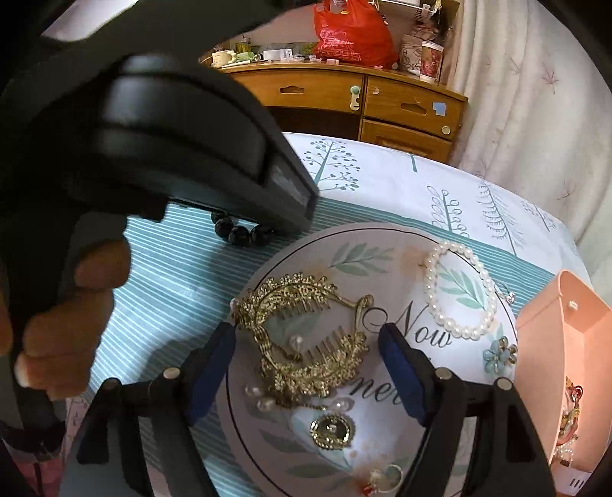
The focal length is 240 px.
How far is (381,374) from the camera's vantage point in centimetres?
11.1

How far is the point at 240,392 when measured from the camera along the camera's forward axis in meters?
0.105

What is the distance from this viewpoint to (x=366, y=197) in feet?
0.656

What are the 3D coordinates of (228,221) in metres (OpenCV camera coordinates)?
(-0.055, -0.029, 0.158)

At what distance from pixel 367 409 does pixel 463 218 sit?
0.193m

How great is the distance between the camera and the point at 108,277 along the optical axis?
0.182 feet

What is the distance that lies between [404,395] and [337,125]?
859 millimetres

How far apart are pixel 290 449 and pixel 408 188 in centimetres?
23.6

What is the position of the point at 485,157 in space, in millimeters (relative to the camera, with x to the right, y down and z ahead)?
(508, -301, 469)

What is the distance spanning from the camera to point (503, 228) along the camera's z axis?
18.5 cm

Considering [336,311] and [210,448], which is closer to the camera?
[210,448]

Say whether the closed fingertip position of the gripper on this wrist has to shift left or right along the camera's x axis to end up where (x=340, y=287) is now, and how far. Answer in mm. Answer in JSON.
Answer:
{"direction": "right", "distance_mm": 20}

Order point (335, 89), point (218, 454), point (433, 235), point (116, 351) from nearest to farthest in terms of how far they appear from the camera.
1. point (218, 454)
2. point (116, 351)
3. point (433, 235)
4. point (335, 89)

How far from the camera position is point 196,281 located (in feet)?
0.478

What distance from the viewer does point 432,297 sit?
13.7 cm

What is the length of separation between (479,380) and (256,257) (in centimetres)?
17.0

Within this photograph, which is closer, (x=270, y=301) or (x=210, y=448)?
(x=210, y=448)

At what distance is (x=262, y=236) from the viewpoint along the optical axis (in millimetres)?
161

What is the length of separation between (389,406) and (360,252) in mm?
103

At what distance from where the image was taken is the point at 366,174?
0.227 m

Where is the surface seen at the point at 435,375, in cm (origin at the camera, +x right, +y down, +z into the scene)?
(4.8, 4.2, 7.1)

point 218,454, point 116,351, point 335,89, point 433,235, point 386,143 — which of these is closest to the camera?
point 218,454

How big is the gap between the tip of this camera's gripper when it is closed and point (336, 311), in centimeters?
1.9

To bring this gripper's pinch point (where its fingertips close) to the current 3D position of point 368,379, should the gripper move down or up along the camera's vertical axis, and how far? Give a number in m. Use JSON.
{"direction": "down", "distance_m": 0.025}

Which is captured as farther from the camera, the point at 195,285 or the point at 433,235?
the point at 433,235

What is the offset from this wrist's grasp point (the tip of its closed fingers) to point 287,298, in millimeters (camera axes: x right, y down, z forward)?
(-12, -15, 8)

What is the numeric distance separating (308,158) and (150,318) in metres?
0.220
